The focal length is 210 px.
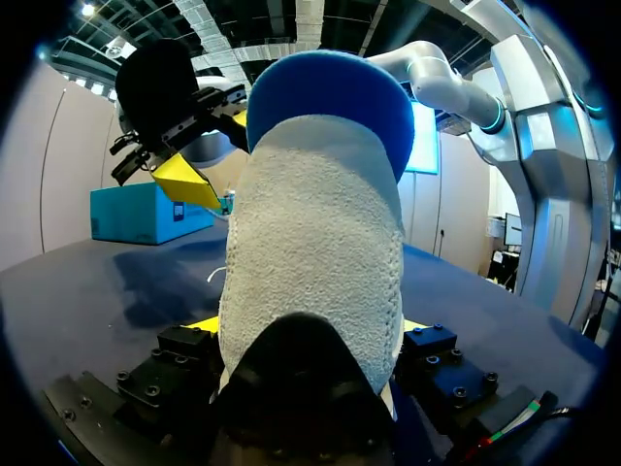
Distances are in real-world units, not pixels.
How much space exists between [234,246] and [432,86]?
1.656 feet

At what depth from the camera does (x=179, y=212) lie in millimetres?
457

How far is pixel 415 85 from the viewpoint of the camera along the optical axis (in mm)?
321

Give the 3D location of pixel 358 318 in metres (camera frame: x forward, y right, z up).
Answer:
(0.063, 0.016, -0.027)

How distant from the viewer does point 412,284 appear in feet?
0.838

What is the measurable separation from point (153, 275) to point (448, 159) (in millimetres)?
2777

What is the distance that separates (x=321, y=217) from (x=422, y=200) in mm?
2438

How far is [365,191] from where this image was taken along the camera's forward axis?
73mm

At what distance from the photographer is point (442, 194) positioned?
2.033 m

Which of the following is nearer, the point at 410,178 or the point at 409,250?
the point at 409,250

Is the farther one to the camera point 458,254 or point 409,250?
point 458,254

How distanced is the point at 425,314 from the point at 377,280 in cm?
15.9

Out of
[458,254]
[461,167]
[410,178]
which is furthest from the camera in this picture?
[458,254]

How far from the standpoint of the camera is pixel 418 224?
2.130m

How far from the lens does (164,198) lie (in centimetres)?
37.9

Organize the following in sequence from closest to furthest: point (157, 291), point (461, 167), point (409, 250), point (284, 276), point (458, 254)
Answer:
point (284, 276) → point (157, 291) → point (409, 250) → point (461, 167) → point (458, 254)

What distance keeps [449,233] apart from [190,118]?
8.793ft

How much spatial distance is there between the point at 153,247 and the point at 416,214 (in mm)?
2380

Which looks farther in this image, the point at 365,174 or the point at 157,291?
the point at 157,291

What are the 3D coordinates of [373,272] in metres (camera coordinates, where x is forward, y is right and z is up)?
(0.067, 0.022, -0.012)

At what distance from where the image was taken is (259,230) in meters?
0.068

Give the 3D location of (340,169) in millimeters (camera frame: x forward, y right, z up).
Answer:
(74, 12, 26)

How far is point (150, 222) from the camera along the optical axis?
13.91 inches
